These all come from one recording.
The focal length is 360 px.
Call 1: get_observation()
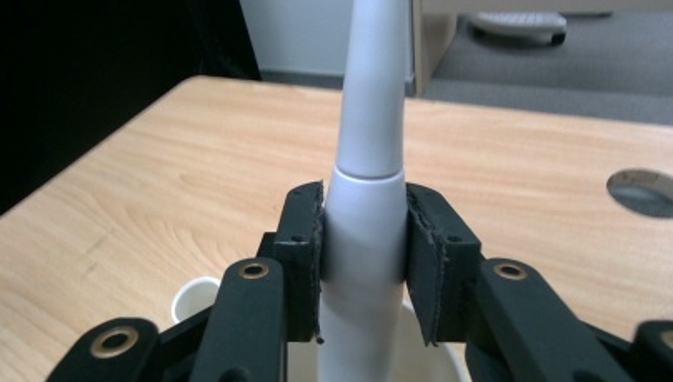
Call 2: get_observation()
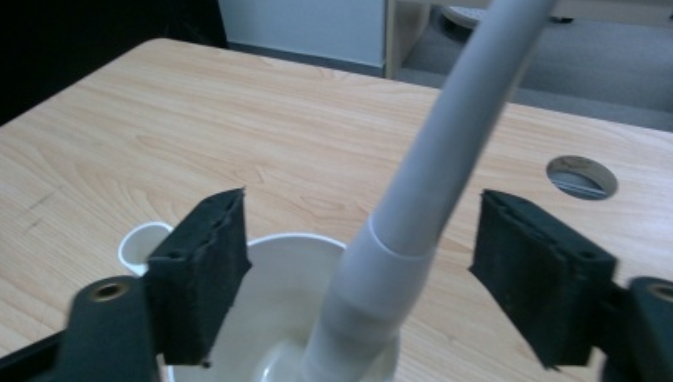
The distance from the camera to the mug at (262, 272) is 0.152 metres.
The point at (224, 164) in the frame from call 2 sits 0.320 metres from the camera.
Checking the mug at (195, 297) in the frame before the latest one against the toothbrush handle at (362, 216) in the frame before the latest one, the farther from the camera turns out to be the mug.
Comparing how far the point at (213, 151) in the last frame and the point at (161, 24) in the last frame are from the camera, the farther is the point at (161, 24) in the last frame.
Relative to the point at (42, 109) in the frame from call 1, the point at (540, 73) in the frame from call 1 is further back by 0.476 metres.
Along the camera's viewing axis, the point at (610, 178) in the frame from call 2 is 0.285 metres out.
